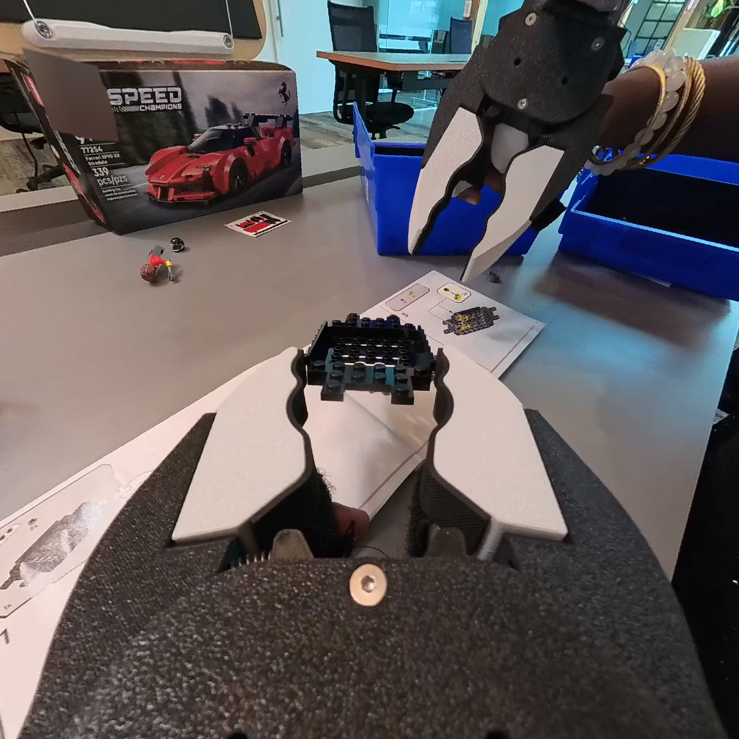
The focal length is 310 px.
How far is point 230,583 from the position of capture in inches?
1.97

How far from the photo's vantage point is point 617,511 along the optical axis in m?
0.064

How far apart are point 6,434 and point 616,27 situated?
415mm

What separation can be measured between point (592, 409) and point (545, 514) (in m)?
0.202

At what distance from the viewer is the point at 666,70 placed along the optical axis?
0.199 metres

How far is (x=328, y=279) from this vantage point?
0.323 metres

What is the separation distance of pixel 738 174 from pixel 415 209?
538mm

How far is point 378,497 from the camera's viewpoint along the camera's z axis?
0.553ft

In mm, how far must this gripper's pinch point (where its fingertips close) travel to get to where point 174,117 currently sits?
383

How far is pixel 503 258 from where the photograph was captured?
375mm

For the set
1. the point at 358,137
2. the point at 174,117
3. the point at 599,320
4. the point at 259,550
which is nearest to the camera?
the point at 259,550

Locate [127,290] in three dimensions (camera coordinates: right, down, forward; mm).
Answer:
(-226, -74, 290)

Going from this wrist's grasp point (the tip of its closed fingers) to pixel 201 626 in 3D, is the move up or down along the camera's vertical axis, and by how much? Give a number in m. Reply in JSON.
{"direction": "down", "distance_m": 0.046}

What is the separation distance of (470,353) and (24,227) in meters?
0.518

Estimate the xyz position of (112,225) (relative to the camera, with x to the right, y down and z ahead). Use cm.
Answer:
(-29.1, -16.3, 35.2)

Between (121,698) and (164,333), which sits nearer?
(121,698)

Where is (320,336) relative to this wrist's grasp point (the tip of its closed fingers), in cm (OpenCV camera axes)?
(-2.4, -0.8, 0.9)

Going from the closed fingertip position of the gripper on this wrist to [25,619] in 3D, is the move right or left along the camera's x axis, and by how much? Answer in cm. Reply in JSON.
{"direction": "left", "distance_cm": 14.2}

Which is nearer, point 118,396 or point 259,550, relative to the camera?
point 259,550

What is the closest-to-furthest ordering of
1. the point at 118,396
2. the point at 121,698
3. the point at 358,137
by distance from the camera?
the point at 121,698
the point at 118,396
the point at 358,137

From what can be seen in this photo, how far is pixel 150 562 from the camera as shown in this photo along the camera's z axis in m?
0.057

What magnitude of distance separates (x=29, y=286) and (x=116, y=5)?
0.321 meters

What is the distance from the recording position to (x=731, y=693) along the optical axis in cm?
12.3

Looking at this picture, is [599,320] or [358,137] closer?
[599,320]

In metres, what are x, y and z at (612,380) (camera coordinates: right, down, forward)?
(0.191, 0.009, 0.244)

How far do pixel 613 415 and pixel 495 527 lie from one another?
218mm

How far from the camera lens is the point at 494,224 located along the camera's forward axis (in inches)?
8.17
